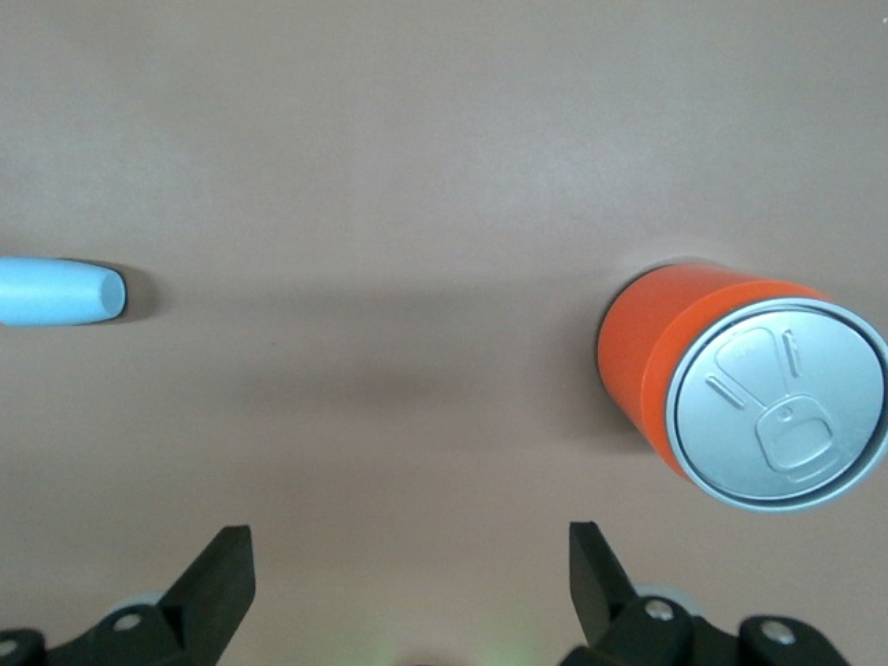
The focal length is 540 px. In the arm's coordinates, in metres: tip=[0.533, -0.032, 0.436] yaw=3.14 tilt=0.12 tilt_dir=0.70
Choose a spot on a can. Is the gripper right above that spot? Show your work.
Can: at (747, 378)
Where the gripper would land: (469, 312)
Error right in the image ≈ 0.208 m
Error up in the image ≈ -0.018 m
Image right, in the arm's axes = (cos(yaw), sin(yaw)) = (cos(3.14), sin(3.14)) = (-1.000, 0.002)
Image up, in the arm's axes = (-sin(yaw), cos(yaw)) = (-0.002, -1.000)
Move = error right * image right + error up * image up = 0.208 * (-1.000, 0.002) + (-0.018) * (-0.002, -1.000) = (-0.208, 0.018) m
New position = tip + move = (0.533, -0.032) + (-0.208, 0.018) = (0.325, -0.014) m
Length of the move = sqrt((-0.208)^2 + 0.018^2) = 0.209 m
Lined up (within 0.02 m)? 0.209 >= 0.02, so no
